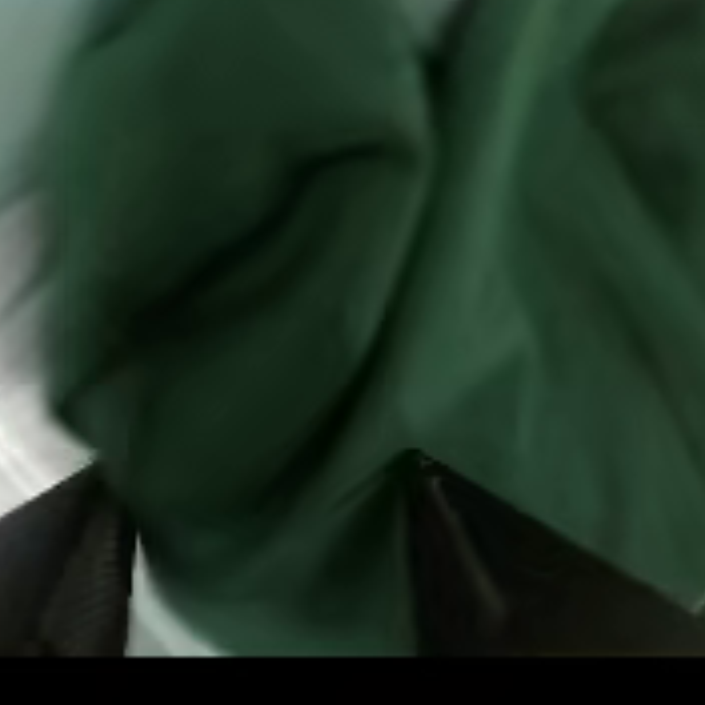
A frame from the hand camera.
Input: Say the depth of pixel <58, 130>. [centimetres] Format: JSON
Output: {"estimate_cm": 15.2}
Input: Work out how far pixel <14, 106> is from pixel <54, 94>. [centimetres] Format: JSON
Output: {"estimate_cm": 0.7}
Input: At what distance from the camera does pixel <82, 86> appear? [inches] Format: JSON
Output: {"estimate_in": 5.9}
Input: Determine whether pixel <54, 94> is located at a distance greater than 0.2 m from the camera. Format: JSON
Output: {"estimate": false}
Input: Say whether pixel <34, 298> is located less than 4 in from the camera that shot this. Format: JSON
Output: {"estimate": false}
